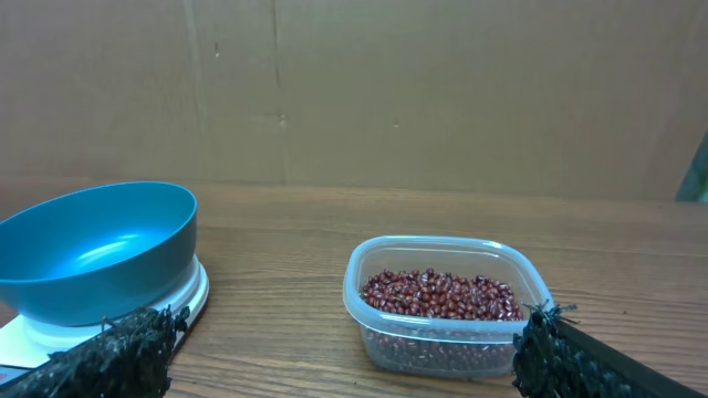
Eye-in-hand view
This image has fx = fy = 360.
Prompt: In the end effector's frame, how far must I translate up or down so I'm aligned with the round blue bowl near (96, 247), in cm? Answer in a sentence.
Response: For the arm to point straight at the round blue bowl near (96, 247), its up/down shift in the gripper's frame is 13.3 cm down.

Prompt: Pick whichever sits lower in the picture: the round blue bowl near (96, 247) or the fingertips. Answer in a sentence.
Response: The fingertips are lower in the picture.

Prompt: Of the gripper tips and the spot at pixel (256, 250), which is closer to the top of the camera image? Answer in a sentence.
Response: The spot at pixel (256, 250) is nearer the top of the camera image than the gripper tips.

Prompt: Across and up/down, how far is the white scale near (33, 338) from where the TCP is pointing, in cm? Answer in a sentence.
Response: The move is 25.6 cm to the left and 15.2 cm down.

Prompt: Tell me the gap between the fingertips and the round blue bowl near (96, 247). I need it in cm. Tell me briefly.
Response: Around 38.8 cm to the round blue bowl.

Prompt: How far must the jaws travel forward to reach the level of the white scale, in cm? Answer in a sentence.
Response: I'd say 13.9 cm.

